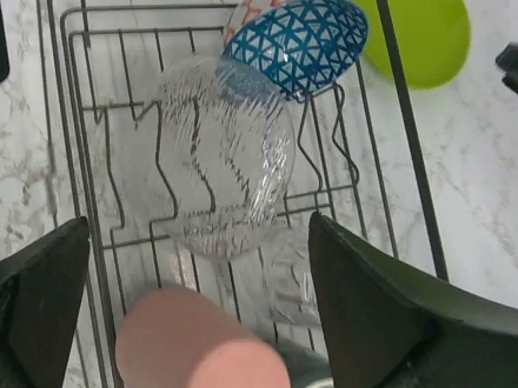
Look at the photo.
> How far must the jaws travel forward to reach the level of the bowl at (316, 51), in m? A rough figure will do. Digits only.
0.24
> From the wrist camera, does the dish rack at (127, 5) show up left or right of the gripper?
left
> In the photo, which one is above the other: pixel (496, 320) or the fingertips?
the fingertips
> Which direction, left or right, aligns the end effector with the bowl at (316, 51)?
right
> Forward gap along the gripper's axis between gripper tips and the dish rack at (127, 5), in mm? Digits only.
291
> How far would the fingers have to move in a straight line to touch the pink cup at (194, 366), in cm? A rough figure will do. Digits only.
11
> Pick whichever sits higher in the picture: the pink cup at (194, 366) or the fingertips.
the fingertips
